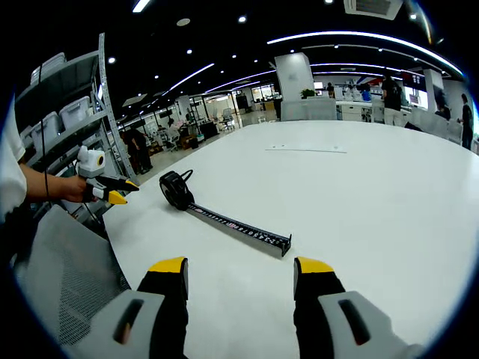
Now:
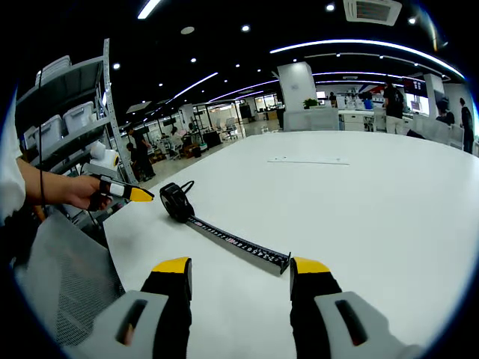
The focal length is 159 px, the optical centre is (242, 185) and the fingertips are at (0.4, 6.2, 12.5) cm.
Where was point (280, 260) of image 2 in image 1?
[281, 242]
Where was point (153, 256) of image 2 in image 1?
[154, 246]
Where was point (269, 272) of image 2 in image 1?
[270, 255]
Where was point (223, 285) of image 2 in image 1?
[223, 272]
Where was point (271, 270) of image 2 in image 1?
[272, 252]
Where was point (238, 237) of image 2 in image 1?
[239, 222]
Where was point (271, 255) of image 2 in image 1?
[272, 238]
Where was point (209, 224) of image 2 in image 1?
[209, 211]
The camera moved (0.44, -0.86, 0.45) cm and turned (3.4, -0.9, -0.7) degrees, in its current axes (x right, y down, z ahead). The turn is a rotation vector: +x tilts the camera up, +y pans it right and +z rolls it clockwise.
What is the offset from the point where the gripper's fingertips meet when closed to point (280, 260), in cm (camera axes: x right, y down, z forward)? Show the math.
Match in image 1: (281, 242)
Lens distortion: small
With the camera's turn undone = (281, 242) rotated by (-3.4, 0.9, 0.7) degrees = (284, 254)
Disparity in y = 254 - 260 = -6 px, too small to triangulate
Depth by eye ≈ 18.5 cm
Right of the camera ≈ 5.0 cm
Down from the camera ≈ 9.7 cm
Offset = (right, down, depth) - fingertips = (5.0, 9.7, 18.5) - (0.4, 6.2, 12.5) = (4.6, 3.5, 6.0) cm
Would the fingertips close on that exact spot? no
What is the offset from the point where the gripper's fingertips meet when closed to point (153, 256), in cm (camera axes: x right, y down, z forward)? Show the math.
Match in image 1: (154, 246)
Lens distortion: too large to triangulate
Depth by eye ≈ 25.0 cm
Right of the camera ≈ -17.3 cm
Down from the camera ≈ 14.0 cm
Offset = (right, down, depth) - fingertips = (-17.3, 14.0, 25.0) - (0.4, 6.2, 12.5) = (-17.7, 7.8, 12.5) cm
Would the fingertips close on that exact spot? no
